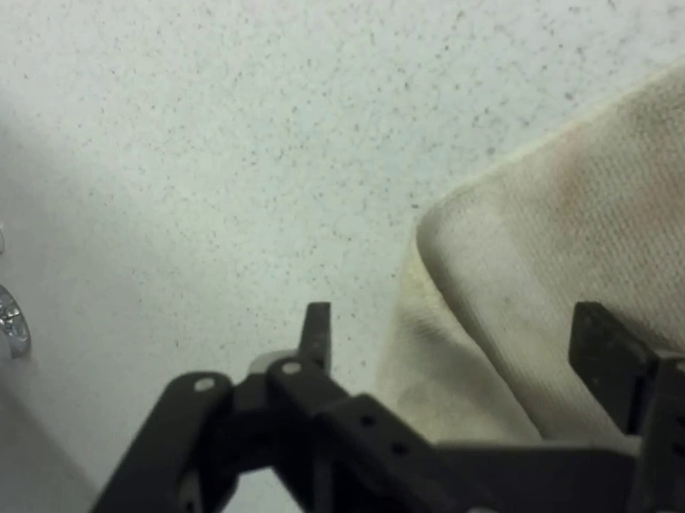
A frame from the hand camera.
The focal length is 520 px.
Input: Give the depth of point column 615, row 234 relative to the camera.
Output: 16.0 centimetres
Input: Give the depth of point column 571, row 353 relative to the camera.
Output: 16.3 centimetres
Input: Give the depth of point column 76, row 80 relative to the camera.
Output: 29.3 centimetres
Input: Give the depth of point column 407, row 462 relative to the camera.
Output: 8.3 centimetres
